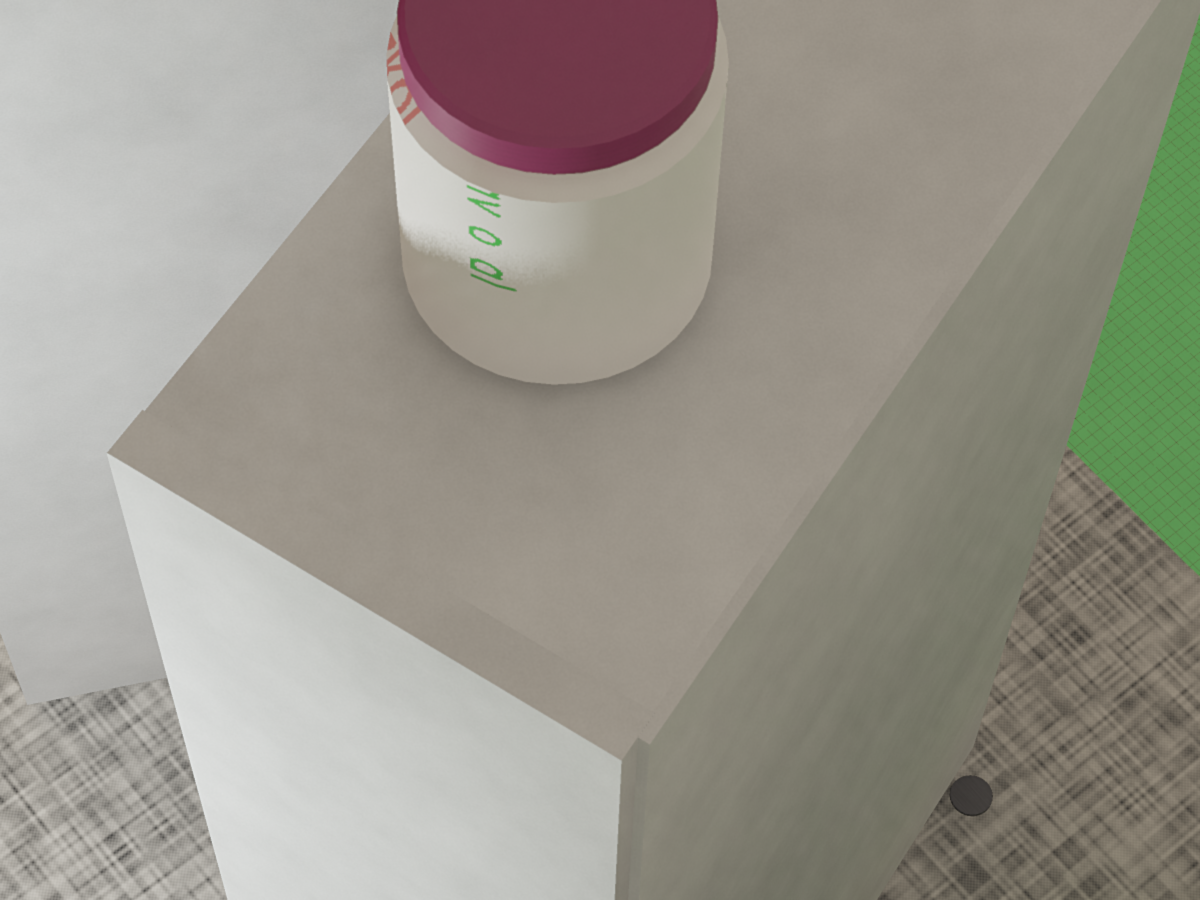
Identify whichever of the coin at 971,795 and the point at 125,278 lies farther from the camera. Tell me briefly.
The coin at 971,795, I'd say.
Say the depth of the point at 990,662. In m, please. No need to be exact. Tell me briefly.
Looks like 1.3 meters.
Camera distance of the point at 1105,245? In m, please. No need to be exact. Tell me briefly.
Somewhere near 1.0 meters.
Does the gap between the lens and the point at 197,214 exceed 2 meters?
No.
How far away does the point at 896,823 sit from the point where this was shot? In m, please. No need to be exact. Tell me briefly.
Maybe 1.3 meters.
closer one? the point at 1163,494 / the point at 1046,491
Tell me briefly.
Looks like the point at 1046,491.
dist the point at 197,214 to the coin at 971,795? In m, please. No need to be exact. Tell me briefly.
roughly 0.5 meters
